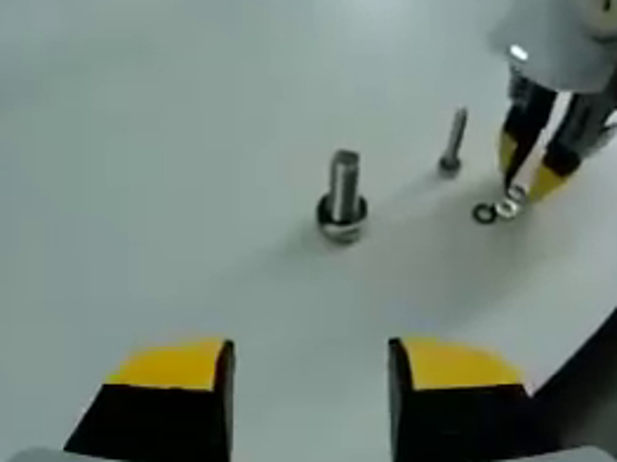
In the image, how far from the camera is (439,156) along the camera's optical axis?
395 millimetres

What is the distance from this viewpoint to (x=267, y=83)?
17.86 inches

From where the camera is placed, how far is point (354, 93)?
445mm

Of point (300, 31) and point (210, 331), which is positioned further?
point (300, 31)

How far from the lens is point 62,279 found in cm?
31.8

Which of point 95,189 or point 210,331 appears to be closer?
point 210,331

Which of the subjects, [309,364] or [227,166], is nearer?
[309,364]

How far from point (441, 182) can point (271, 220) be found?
13.4cm

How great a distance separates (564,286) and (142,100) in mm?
389

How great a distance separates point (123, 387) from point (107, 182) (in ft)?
1.03

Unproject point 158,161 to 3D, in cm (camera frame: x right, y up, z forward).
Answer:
(-12.1, 5.3, 38.9)

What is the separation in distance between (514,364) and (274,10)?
0.46 meters

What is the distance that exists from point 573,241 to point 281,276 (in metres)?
0.22

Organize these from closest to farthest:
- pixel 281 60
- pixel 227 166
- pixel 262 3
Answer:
1. pixel 227 166
2. pixel 281 60
3. pixel 262 3

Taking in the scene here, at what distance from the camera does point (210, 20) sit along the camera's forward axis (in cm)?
52.9

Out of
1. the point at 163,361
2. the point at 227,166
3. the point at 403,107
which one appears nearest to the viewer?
the point at 163,361

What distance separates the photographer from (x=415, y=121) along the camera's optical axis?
42.2 cm

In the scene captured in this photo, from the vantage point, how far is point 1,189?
0.36 m

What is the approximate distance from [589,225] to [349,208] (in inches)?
7.69

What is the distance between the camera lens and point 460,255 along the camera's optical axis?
13.24 inches

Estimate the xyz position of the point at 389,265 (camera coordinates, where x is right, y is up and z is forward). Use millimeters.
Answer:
(54, -24, 333)

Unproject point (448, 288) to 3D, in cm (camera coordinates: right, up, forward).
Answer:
(9.2, -4.0, 32.1)

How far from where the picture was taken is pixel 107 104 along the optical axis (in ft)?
1.42
